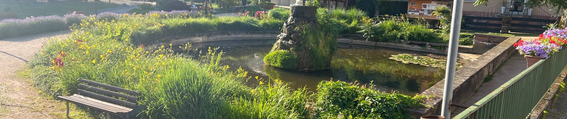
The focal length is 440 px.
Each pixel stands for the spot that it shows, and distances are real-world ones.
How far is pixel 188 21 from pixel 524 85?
13.9m

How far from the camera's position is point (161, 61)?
835 cm

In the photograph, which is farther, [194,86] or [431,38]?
[431,38]

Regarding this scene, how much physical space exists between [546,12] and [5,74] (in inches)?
1043

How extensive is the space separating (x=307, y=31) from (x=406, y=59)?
14.0 feet

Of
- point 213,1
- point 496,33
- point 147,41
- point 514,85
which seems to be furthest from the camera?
point 213,1

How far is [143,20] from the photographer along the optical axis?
1692cm

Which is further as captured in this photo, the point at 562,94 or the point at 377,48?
the point at 377,48

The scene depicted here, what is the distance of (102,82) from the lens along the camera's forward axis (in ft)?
24.7

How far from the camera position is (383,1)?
3200cm

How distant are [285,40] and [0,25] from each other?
10.7 meters

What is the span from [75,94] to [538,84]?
6802 mm

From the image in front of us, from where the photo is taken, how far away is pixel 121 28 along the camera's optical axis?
13108mm

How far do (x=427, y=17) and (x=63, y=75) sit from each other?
912 inches

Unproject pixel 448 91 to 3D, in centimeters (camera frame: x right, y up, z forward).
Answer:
(159, -31, 427)

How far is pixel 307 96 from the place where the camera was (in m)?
8.16

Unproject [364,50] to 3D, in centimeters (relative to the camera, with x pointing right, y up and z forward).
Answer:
(307, 33, 1660)

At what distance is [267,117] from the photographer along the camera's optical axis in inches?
224

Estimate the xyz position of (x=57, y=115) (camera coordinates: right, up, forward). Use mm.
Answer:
(-3506, -871, 6798)

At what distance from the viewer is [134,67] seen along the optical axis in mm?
7735

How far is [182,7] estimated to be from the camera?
32.0 meters

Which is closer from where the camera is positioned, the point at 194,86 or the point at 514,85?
the point at 514,85

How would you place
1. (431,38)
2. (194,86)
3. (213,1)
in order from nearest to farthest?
(194,86) < (431,38) < (213,1)
